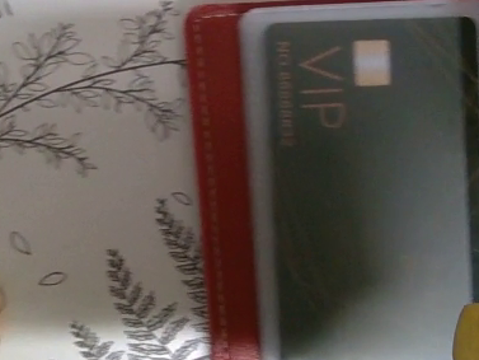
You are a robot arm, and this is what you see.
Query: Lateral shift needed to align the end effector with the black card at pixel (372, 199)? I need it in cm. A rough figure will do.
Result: 4 right
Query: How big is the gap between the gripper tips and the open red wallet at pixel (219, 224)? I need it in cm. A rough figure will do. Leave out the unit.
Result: 4
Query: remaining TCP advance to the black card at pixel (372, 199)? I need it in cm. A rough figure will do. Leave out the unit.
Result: 3
